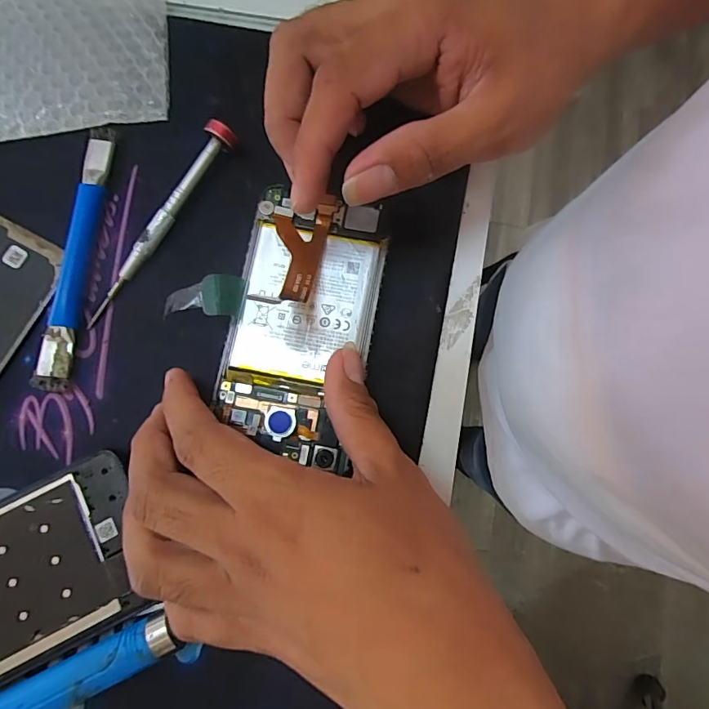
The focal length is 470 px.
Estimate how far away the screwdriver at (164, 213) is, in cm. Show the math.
Edges: (217, 120), (90, 328)
Physical size across the line of sight: about 12.3 cm
Apparent size = sqrt((217 - 90)^2 + (328 - 120)^2) = 244 px
Distance = focal length * physical size / apparent size = 470 * 12.3 / 244 = 23.7 cm
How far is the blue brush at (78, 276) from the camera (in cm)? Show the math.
Edges: (110, 130), (48, 390)
Physical size across the line of sight: about 13.6 cm
Apparent size = sqrt((110 - 48)^2 + (390 - 130)^2) = 267 px
Distance = focal length * physical size / apparent size = 470 * 13.6 / 267 = 23.9 cm
